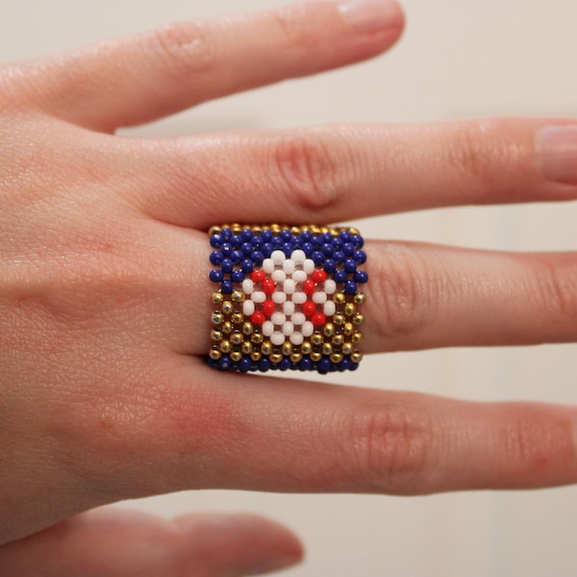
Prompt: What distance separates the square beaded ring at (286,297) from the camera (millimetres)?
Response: I'd say 170 millimetres.

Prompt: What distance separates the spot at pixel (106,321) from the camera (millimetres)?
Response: I'd say 168 millimetres.

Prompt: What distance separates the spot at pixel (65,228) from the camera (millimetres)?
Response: I'd say 169 millimetres.

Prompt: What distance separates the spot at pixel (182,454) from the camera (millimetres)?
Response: I'd say 171 millimetres.

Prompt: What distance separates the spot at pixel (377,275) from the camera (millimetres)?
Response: I'd say 175 millimetres.

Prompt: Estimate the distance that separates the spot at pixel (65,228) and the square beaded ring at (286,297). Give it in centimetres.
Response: Roughly 3.6 centimetres in a straight line.

